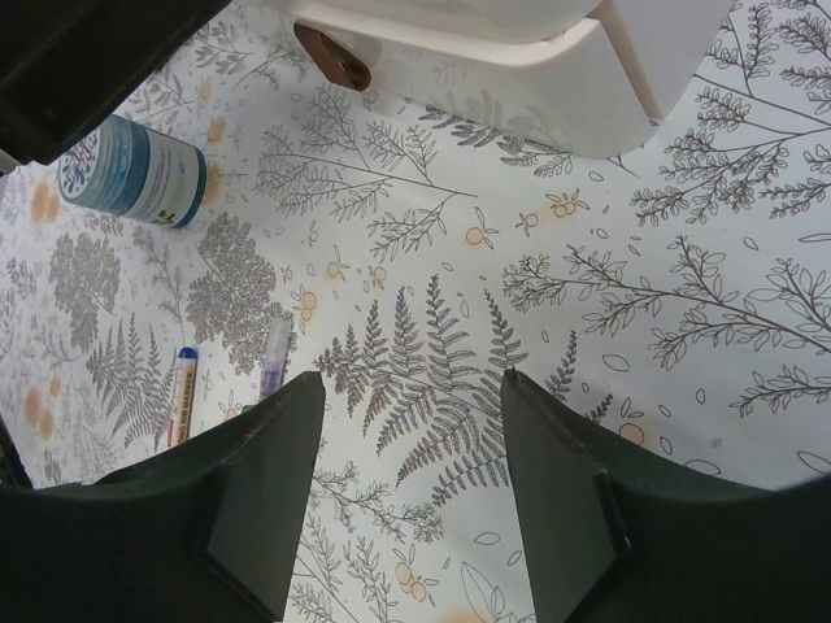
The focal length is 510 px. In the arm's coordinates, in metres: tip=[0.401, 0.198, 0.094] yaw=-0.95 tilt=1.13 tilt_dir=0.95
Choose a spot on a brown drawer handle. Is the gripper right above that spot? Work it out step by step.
Brown drawer handle: at (335, 61)
Where the gripper would land: (520, 387)
Offset right in the picture ≈ -0.058 m
Offset up in the picture ≈ 0.142 m
Picture right, in the arm's axes = (cos(yaw), sin(yaw)) = (cos(-0.95), sin(-0.95)) = (0.582, -0.813)
Picture up, in the arm's axes = (-sin(yaw), cos(yaw)) = (0.813, 0.582)
Move = offset right * picture right + offset up * picture up = -0.058 * (0.582, -0.813) + 0.142 * (0.813, 0.582) = (0.082, 0.130) m
Target = tip + move = (0.401, 0.198) + (0.082, 0.130) = (0.483, 0.328) m
Distance to move = sqrt(0.082^2 + 0.130^2) = 0.154 m
Lined up (within 0.02 m)? 0.154 >= 0.02, so no
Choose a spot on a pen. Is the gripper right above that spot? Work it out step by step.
Pen: at (186, 362)
Where the gripper would land: (520, 387)
Offset right in the picture ≈ -0.234 m
Offset up in the picture ≈ 0.020 m
Picture right, in the arm's axes = (cos(yaw), sin(yaw)) = (cos(-0.95), sin(-0.95)) = (0.582, -0.813)
Picture up, in the arm's axes = (-sin(yaw), cos(yaw)) = (0.813, 0.582)
Move = offset right * picture right + offset up * picture up = -0.234 * (0.582, -0.813) + 0.020 * (0.813, 0.582) = (-0.120, 0.202) m
Target = tip + move = (0.401, 0.198) + (-0.120, 0.202) = (0.281, 0.400) m
Distance to move = sqrt((-0.120)^2 + 0.202^2) = 0.235 m
Lined up (within 0.02 m)? 0.235 >= 0.02, so no
